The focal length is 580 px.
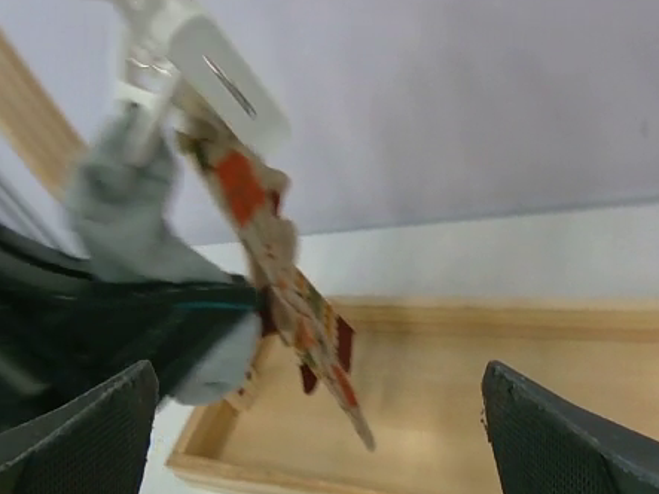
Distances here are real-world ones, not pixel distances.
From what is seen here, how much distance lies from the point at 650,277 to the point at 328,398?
36.7cm

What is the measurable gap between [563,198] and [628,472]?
722 mm

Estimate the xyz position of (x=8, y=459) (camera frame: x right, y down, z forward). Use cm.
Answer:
(-4.7, 3.1, 8.2)

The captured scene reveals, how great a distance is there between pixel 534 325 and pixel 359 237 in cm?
31.1

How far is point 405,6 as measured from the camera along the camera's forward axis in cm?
63.0

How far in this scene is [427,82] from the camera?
26.91 inches

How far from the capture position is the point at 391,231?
81.8cm

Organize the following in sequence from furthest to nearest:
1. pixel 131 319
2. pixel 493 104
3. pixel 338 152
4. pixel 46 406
pixel 338 152, pixel 493 104, pixel 131 319, pixel 46 406

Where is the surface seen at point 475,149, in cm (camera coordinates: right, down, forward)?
(18.0, -11.9, 72.8)

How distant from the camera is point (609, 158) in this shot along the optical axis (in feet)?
2.265

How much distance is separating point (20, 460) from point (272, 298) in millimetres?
278

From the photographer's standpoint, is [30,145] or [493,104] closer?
[30,145]

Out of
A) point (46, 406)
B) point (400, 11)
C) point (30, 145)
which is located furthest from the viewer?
point (400, 11)

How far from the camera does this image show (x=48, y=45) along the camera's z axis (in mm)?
786

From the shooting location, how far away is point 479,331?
62.1cm

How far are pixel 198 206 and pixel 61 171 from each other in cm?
46.1

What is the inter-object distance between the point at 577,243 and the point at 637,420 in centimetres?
23.9

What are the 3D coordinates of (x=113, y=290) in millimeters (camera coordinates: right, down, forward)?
(-89, 18, 238)

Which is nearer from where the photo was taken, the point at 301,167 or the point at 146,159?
the point at 146,159

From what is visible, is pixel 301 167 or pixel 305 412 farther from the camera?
pixel 301 167

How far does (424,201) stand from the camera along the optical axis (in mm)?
805

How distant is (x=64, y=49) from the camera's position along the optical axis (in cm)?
78.5

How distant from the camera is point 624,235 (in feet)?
2.174
